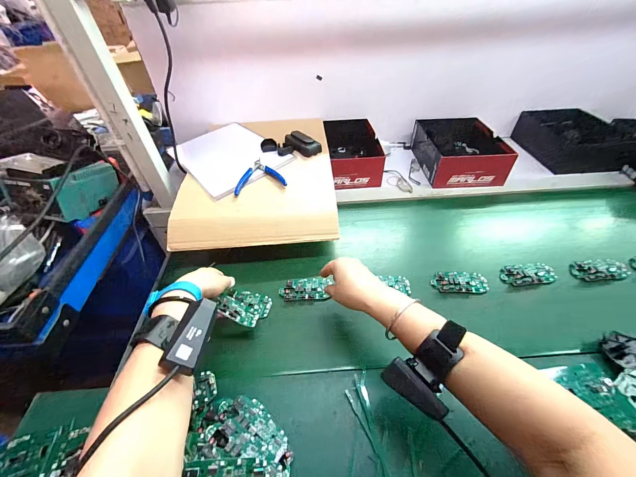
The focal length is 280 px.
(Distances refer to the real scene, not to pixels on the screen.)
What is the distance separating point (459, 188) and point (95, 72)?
80.0 centimetres

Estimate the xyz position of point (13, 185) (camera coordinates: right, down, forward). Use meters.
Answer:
(-0.562, -0.097, 0.512)

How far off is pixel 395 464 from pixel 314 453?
0.099 m

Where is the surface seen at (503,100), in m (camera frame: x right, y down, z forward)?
(0.558, -0.414, 0.833)

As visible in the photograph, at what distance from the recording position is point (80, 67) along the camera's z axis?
1.548ft

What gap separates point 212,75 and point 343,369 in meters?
0.844

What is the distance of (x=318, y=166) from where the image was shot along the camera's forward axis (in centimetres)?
64.0

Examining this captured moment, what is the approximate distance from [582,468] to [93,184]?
0.808 meters

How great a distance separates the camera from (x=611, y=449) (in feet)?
0.649

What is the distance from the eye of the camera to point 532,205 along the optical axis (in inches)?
26.31

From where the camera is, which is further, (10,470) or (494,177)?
(494,177)

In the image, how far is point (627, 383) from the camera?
37.2 cm

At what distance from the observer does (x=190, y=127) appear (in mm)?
837

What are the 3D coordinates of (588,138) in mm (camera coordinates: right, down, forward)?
(779, -288, 799)

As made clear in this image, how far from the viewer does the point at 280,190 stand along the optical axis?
59.0 centimetres

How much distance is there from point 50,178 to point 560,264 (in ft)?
3.193

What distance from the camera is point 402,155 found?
0.836 meters

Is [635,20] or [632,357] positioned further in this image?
[635,20]

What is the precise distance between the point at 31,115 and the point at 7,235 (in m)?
0.357

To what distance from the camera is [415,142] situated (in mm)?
837

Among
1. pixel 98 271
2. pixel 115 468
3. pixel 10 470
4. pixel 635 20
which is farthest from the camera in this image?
pixel 635 20

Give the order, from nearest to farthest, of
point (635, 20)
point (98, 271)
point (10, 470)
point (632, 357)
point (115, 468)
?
point (115, 468) → point (10, 470) → point (632, 357) → point (98, 271) → point (635, 20)

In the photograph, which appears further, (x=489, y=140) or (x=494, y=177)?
(x=489, y=140)
